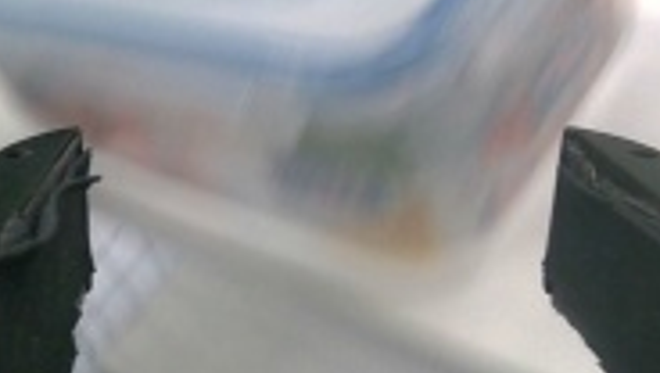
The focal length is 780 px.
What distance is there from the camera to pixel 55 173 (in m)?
0.091

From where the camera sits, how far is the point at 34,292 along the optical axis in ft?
0.267

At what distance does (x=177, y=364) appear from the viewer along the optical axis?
0.450 meters

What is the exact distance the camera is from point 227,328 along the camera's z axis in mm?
455

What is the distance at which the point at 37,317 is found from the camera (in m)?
0.082

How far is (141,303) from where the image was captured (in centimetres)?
49.2

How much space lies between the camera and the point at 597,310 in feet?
0.321

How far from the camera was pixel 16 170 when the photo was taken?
0.090 metres
